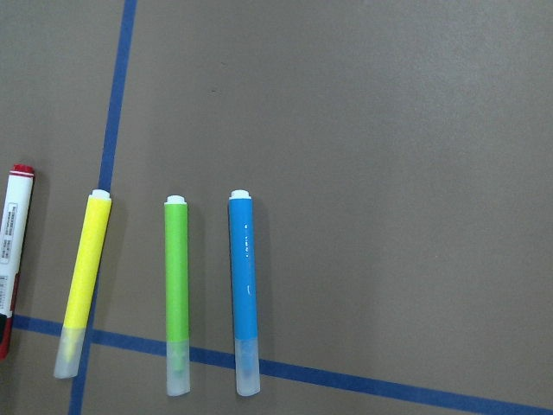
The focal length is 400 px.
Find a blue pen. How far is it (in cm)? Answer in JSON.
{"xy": [240, 207], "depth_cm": 26.5}
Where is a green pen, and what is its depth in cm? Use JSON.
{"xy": [175, 205], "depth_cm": 27.1}
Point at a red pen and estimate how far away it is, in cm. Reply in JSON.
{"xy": [22, 175], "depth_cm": 29.0}
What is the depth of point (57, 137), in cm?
30.2
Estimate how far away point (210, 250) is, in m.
0.278
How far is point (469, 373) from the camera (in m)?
0.247
